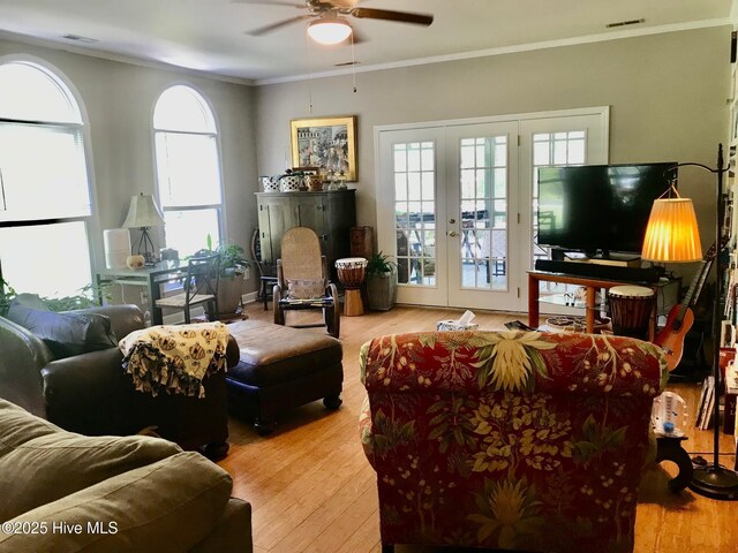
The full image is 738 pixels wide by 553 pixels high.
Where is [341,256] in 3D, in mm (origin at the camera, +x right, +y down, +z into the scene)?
(-304, -227, 6504)

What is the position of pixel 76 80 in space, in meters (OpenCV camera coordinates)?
(-2.57, -1.73, 5.09)

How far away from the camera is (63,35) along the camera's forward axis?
4629 mm

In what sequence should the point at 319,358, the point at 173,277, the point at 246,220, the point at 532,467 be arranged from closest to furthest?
the point at 532,467 → the point at 319,358 → the point at 173,277 → the point at 246,220

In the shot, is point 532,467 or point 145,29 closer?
point 532,467

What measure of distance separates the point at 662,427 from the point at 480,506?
1.11m

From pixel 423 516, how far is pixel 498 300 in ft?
14.0

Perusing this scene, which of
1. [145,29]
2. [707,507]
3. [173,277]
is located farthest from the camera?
[173,277]

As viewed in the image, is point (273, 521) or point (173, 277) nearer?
point (273, 521)

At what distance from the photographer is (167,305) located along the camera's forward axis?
16.9 ft

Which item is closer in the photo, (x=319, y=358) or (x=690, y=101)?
(x=319, y=358)

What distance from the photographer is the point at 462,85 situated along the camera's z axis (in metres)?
5.85

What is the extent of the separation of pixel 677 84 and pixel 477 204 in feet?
6.68

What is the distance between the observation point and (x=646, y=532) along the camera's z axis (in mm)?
2275

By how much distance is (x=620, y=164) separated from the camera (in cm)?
485

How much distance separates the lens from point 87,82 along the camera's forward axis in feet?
17.0

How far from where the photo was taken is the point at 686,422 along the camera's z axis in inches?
130

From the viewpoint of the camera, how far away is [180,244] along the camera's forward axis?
20.7ft

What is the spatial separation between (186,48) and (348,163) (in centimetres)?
213

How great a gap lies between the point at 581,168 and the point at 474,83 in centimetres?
166

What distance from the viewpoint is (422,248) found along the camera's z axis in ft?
21.0

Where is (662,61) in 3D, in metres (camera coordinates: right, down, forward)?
(2.51, -1.84, 4.95)

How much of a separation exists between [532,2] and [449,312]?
10.4 feet
